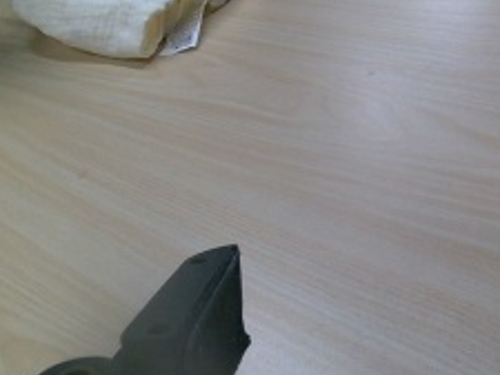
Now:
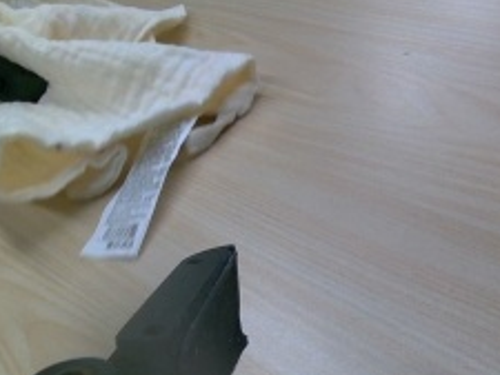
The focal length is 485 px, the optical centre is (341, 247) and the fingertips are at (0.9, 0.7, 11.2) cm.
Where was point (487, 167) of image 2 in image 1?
[446, 179]
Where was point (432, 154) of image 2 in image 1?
[394, 167]
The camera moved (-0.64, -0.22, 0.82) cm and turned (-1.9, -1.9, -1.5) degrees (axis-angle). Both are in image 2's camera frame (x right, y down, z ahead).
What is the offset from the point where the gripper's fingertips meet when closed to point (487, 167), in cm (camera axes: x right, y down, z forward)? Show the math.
In image 1: (446, 179)
Lens distortion: small
Without the rotation = (446, 179) rotated by (1.9, 1.9, 1.5) degrees = (466, 165)
Disparity in x = 466 - 487 = -21 px
Pixels from centre = 466 - 341 = 125 px
Depth = (focal length * move right - pixels from centre * move ahead) / disparity = (485 * (-0.64) - 125 * 0.82) / (-21) = (-310.4 - 102.5) / (-21) = -412.9 / (-21) = 19.7 cm
Right of the camera = (x - centre x) * depth / focal length = (487 - 341) * 19.7 / 485 = 5.9 cm
Down from the camera = (y - centre y) * depth / focal length = (167 - 247) * 19.7 / 485 = -3.2 cm
From the fingertips = (right, down, depth) - fingertips = (5.9, -3.2, 19.7) - (0.9, 0.7, 11.2) = (5.0, -3.9, 8.5) cm
Would closing now pinch that exact spot? no
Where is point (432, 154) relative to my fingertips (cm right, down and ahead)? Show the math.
In image 1: (394, 167)
Lens distortion: small
Without the rotation = (394, 167) rotated by (1.9, 1.9, 1.5) degrees = (413, 152)
Disparity in x = 413 - 432 = -19 px
Pixels from centre = 413 - 341 = 72 px
Depth = (focal length * move right - pixels from centre * move ahead) / disparity = (485 * (-0.64) - 72 * 0.82) / (-19) = (-310.4 - 59.04) / (-19) = -369.44 / (-19) = 19.4 cm
Right of the camera = (x - centre x) * depth / focal length = (432 - 341) * 19.4 / 485 = 3.6 cm
Down from the camera = (y - centre y) * depth / focal length = (154 - 247) * 19.4 / 485 = -3.7 cm
From the fingertips = (right, down, depth) - fingertips = (3.6, -3.7, 19.4) - (0.9, 0.7, 11.2) = (2.7, -4.4, 8.2) cm
Would closing now pinch that exact spot? no
